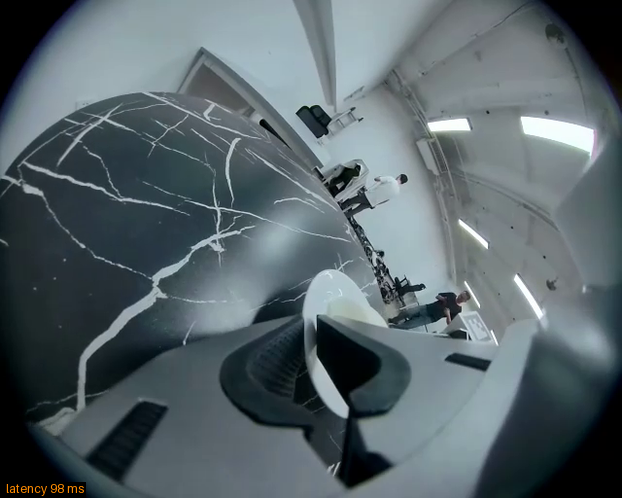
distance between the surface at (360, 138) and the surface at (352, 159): 58 centimetres
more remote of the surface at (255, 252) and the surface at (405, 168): the surface at (405, 168)
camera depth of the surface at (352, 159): 353 centimetres
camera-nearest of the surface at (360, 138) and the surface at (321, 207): the surface at (321, 207)
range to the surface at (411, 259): 490 centimetres
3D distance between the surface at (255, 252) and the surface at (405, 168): 474 centimetres
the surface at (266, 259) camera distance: 16 centimetres
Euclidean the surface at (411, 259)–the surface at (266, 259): 616 centimetres
